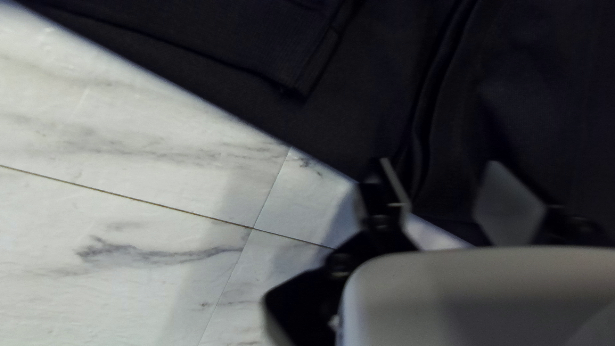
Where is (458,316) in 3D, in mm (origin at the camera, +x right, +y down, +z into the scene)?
(31, 27, 65)

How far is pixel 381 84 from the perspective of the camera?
15.6 cm

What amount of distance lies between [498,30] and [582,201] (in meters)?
0.142

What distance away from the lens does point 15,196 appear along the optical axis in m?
0.129

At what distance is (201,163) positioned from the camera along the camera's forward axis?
14.8 cm

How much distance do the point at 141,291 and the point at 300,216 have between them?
8.5 cm

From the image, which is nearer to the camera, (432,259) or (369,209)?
(432,259)

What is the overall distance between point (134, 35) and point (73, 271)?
0.104 meters

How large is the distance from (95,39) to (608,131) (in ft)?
0.917

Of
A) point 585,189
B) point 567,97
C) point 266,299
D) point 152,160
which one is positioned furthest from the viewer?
point 585,189

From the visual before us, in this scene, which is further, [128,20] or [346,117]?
[346,117]

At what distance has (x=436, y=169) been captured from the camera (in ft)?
0.575

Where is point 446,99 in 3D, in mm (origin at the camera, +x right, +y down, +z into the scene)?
(74, -37, 167)

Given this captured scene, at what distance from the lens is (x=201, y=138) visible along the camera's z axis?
0.471ft

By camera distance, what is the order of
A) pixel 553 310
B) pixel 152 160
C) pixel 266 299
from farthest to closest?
1. pixel 152 160
2. pixel 266 299
3. pixel 553 310

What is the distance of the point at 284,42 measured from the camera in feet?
0.421

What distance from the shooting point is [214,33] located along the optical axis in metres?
0.125

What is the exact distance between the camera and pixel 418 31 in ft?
0.497

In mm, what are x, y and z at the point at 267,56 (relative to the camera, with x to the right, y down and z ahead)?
(-12, -46, 131)

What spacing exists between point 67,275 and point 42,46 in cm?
9.5

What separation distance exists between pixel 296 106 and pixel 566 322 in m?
0.113

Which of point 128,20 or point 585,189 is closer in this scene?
point 128,20

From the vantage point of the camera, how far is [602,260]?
0.253 ft
